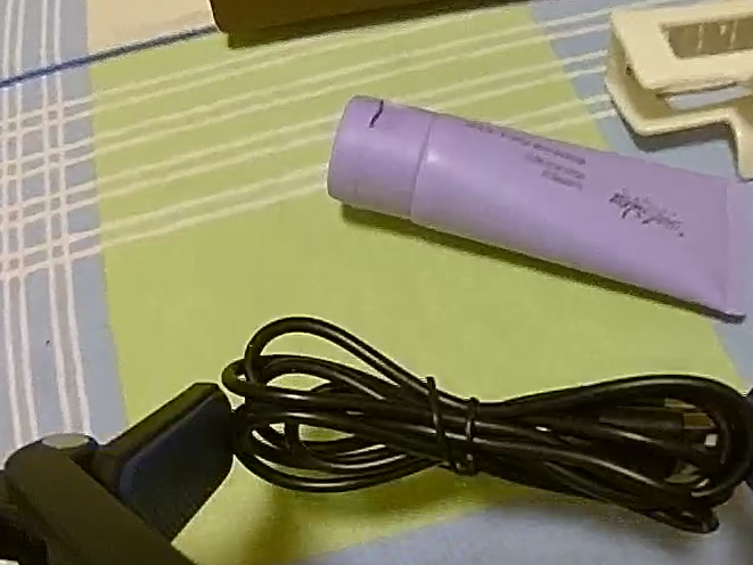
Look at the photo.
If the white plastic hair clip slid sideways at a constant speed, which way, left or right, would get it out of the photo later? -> left
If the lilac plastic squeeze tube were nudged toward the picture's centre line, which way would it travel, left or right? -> left
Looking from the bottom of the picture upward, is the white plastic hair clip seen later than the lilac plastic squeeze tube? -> yes
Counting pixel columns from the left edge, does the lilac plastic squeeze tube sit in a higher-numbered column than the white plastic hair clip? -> no
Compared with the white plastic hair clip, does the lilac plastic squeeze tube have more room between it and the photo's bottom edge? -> no
